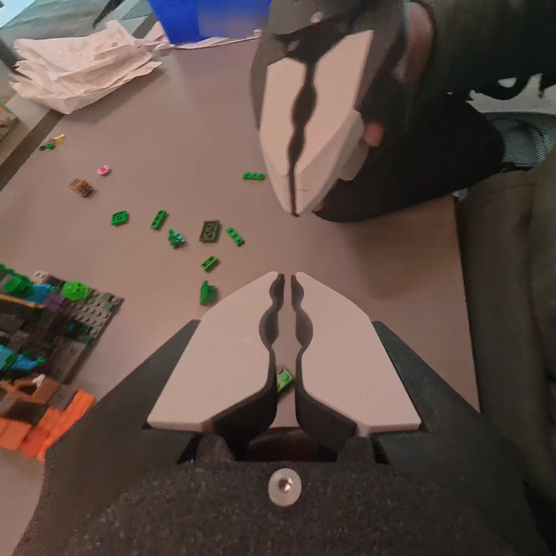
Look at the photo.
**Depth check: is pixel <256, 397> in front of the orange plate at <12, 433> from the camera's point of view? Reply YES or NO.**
YES

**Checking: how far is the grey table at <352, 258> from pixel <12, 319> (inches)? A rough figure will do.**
12

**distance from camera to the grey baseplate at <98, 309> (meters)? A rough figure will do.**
0.26

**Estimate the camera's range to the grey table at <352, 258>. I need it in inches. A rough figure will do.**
9

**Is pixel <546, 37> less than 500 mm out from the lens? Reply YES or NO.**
YES

